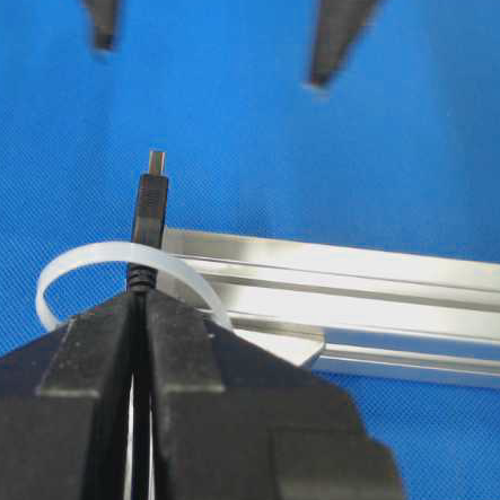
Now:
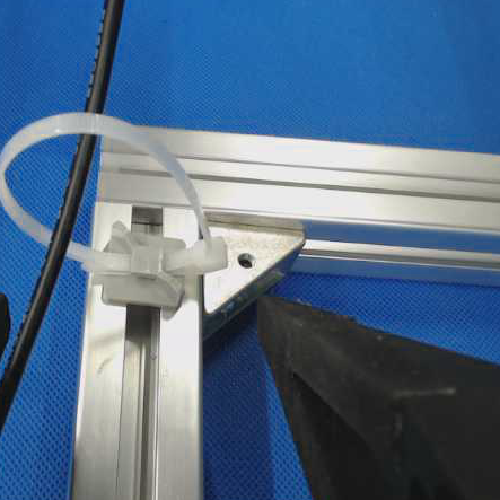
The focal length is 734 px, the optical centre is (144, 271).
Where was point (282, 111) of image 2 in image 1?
[301, 209]
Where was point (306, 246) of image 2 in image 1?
[328, 348]
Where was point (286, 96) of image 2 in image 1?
[304, 194]
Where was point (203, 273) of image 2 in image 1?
hidden
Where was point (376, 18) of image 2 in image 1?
[390, 120]
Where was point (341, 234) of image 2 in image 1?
[359, 339]
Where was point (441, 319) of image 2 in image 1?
[454, 422]
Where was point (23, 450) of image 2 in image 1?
out of view
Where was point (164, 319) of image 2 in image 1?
hidden
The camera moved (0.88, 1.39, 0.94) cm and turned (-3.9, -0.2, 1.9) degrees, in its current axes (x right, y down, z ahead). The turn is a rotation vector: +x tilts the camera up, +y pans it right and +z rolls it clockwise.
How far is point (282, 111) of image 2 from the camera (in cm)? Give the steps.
Same point in image 1: (301, 209)
Lens distortion: small
With the camera's turn undone = (301, 209) rotated by (3.9, 0.2, -1.9) degrees = (302, 153)
Parallax in y = 153 - 111 = 42 px
Pixels from centre = 153 - 271 = -118 px
Depth = (focal length · move down - pixels from centre · move ahead) / parallax = (734 · 1.39 - (-118) · 0.94) / 42 = (1020.26 - (-110.92)) / 42 = 1131.18 / 42 = 26.9 cm
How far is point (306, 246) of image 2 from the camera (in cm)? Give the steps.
Same point in image 1: (328, 348)
Lens distortion: small
With the camera's turn undone = (328, 348) rotated by (3.9, 0.2, -1.9) degrees = (332, 292)
Parallax in y = 292 - 246 = 46 px
Pixels from centre = 292 - 271 = 21 px
Depth = (focal length · move down - pixels from centre · move ahead) / parallax = (734 · 1.39 - 21 · 0.94) / 46 = (1020.26 - 19.74) / 46 = 1000.52 / 46 = 21.8 cm
